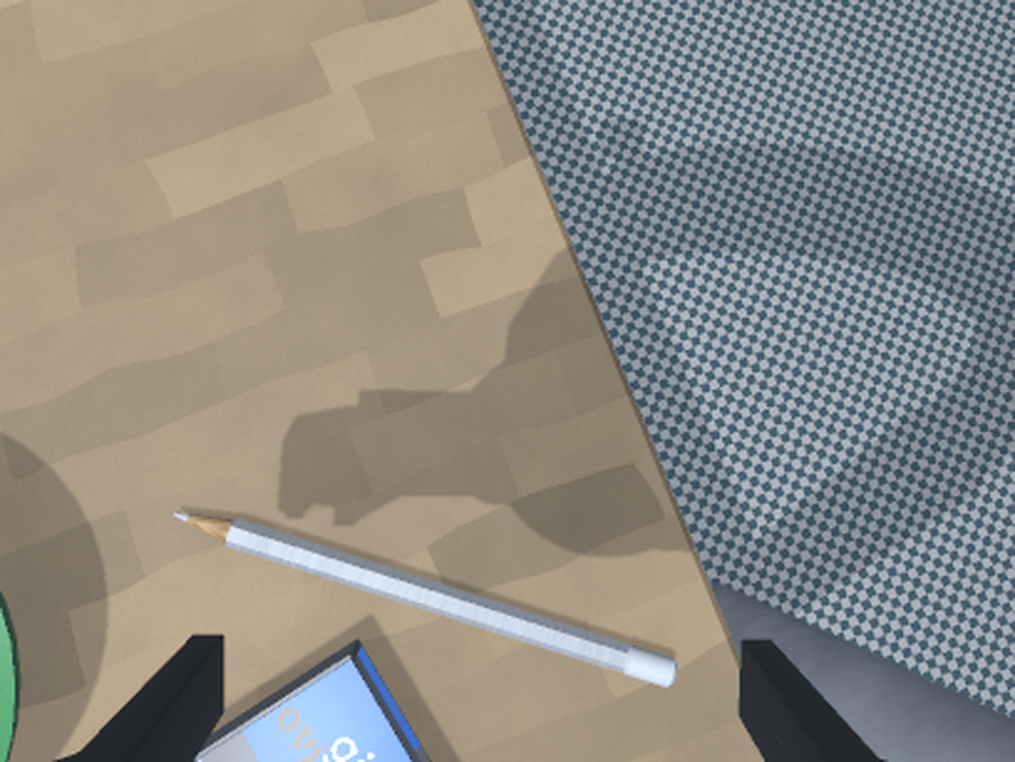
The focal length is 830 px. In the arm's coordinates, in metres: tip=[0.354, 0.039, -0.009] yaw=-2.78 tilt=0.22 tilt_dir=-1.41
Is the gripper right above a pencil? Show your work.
Pencil: at (438, 599)
Spot straight below the gripper: (472, 603)
Gap right in the image: about -0.009 m
Gap up in the image: about 0.001 m
Image right, in the arm's axes = (cos(yaw), sin(yaw)) = (cos(-2.78), sin(-2.78)) = (-0.935, -0.354)
Image up, in the arm's axes = (-sin(yaw), cos(yaw)) = (0.354, -0.935)
Move = gap right * image right + gap up * image up = -0.009 * (-0.935, -0.354) + 0.001 * (0.354, -0.935) = (0.009, 0.002) m
New position = tip + move = (0.354, 0.039) + (0.009, 0.002) = (0.363, 0.041) m
Distance to move = sqrt(0.009^2 + 0.002^2) = 0.009 m
Lined up (within 0.02 m)? 0.009 < 0.02, so yes
